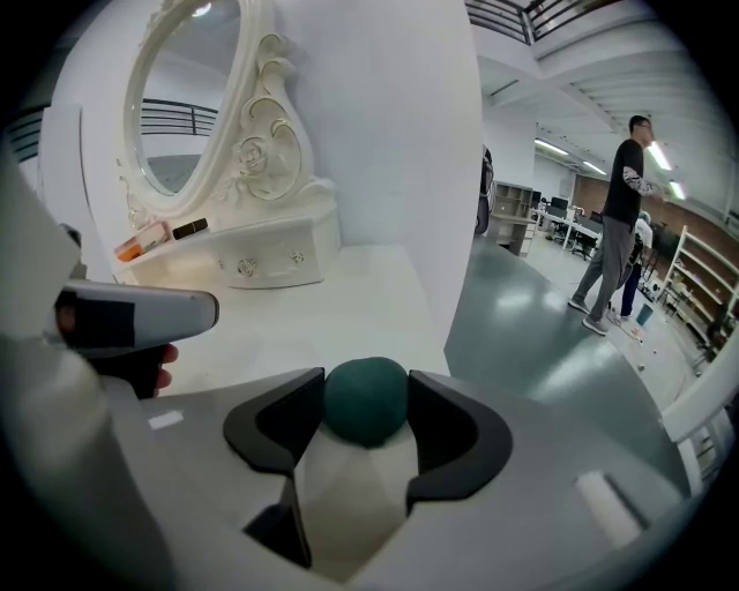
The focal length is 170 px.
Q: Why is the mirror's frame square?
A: It isn't; the frame is oval.
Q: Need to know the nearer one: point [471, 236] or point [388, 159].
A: Of point [471, 236] and point [388, 159], the shallower in depth is point [388, 159].
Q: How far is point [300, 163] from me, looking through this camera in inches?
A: The range from the camera to point [300, 163] is 9.0 inches.
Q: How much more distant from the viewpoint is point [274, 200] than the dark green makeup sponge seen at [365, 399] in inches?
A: In this image, point [274, 200] is behind the dark green makeup sponge seen at [365, 399] by roughly 7.3 inches.
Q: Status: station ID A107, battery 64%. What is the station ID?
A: A107.
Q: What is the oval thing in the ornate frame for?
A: It is a mirror, used for looking at your reflection.
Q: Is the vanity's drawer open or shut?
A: Shut.
